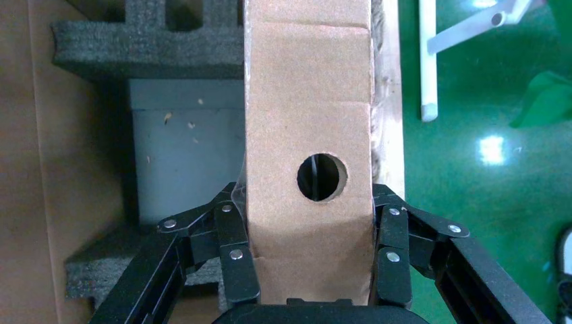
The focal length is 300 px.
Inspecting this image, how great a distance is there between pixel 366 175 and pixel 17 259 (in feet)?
1.039

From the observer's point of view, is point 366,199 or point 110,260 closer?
point 366,199

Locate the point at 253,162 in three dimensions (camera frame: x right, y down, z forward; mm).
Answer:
(-14, -1, 115)

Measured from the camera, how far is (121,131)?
42.6 cm

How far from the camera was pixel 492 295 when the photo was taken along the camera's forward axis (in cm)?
8.0

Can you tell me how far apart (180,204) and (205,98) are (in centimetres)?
15.9

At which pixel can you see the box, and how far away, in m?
(306, 100), 0.117 m

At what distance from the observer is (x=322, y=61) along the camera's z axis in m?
0.117

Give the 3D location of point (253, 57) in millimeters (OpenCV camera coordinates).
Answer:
(-14, -42, 115)

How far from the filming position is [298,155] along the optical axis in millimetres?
117

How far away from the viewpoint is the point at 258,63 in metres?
0.115

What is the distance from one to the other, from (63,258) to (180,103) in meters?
0.228

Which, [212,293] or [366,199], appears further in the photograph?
[212,293]

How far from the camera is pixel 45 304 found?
0.289 m

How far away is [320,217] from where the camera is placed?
0.119 metres

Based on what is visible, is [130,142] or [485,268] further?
[130,142]

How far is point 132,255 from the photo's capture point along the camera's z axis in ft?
1.119

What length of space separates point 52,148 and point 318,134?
32.2 cm
